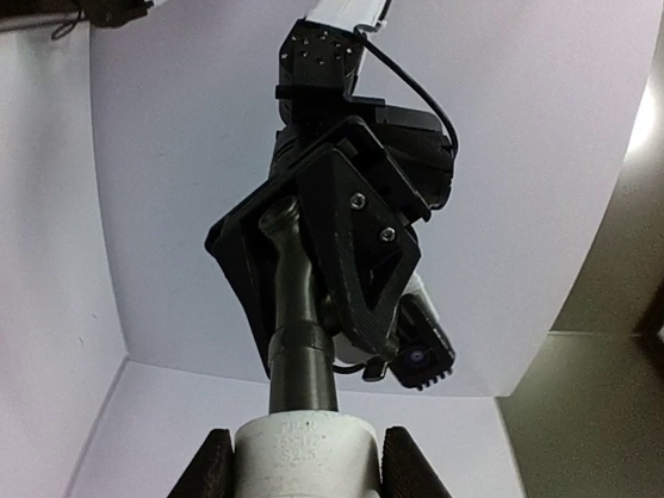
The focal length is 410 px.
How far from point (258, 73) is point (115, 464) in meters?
0.766

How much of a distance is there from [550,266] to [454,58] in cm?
46.0

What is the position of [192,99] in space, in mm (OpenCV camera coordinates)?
(-214, -231, 581)

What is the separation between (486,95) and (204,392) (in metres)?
0.832

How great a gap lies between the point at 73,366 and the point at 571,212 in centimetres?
94.9

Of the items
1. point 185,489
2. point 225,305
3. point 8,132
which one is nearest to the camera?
point 185,489

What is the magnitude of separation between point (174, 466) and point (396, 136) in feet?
2.471

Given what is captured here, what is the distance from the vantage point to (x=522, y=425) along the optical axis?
0.953 meters

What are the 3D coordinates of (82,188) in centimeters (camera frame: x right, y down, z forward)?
(-40.7, -9.7, 58.4)

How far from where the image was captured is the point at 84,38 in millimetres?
488

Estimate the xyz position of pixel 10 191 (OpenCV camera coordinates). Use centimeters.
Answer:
(-39.2, -6.9, 39.2)

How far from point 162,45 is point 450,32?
432 millimetres

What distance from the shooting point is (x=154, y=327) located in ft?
2.702

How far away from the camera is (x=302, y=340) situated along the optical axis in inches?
4.42

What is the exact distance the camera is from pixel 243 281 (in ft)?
0.507

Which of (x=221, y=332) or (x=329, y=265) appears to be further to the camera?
(x=221, y=332)

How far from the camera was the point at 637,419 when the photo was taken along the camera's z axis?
99.8cm

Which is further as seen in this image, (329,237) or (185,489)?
(329,237)

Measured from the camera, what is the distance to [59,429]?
0.531 meters

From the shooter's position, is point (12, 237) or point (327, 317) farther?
point (12, 237)

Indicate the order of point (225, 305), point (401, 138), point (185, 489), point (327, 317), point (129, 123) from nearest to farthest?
point (185, 489) → point (327, 317) → point (401, 138) → point (129, 123) → point (225, 305)

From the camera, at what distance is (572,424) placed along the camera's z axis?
0.971m

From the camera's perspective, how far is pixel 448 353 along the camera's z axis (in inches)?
8.50
